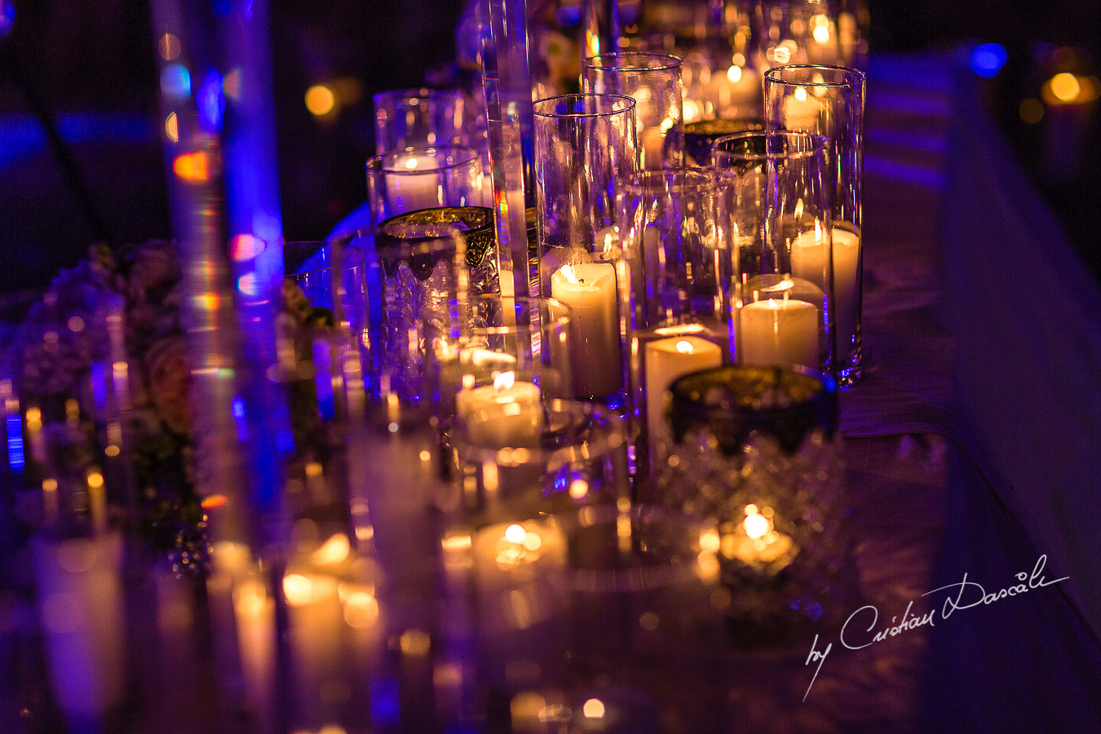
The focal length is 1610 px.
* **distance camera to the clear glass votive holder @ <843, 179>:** 1.62 metres
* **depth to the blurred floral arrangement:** 1.24 metres
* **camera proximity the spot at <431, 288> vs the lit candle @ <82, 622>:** the lit candle @ <82, 622>
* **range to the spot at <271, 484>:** 1.16 metres
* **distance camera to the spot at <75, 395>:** 1.22 metres
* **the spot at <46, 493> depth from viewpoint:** 1.18 metres
